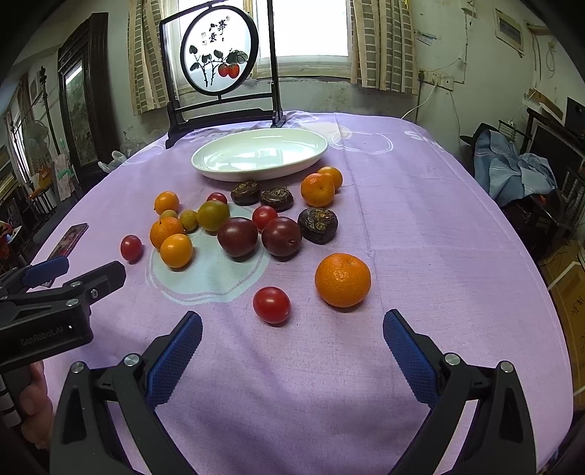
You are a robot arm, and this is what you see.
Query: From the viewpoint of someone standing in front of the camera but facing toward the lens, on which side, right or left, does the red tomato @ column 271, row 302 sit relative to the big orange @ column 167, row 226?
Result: Left
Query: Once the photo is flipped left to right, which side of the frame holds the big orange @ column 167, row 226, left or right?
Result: Right
